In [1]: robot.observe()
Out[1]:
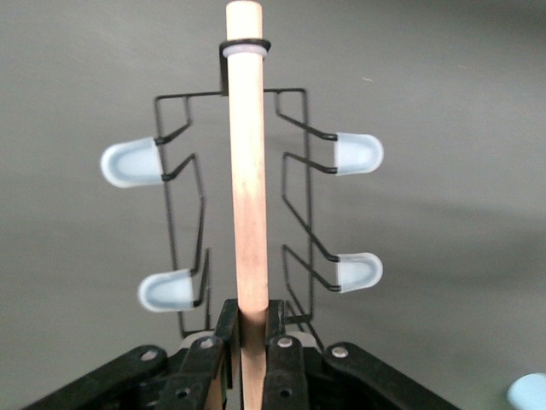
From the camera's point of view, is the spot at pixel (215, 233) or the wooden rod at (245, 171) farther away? spot at pixel (215, 233)
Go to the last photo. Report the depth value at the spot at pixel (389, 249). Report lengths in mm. 511
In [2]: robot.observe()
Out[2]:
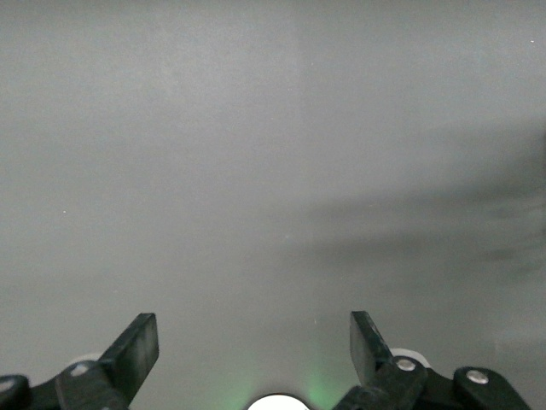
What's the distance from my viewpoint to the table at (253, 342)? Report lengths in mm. 653
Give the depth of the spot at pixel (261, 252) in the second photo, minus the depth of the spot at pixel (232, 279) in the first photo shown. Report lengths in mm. 89
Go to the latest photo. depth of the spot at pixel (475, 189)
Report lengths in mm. 576
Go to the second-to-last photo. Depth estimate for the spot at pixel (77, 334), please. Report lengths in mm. 533
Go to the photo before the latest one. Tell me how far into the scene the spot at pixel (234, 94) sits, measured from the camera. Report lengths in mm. 131
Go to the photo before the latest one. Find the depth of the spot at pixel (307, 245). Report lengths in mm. 507
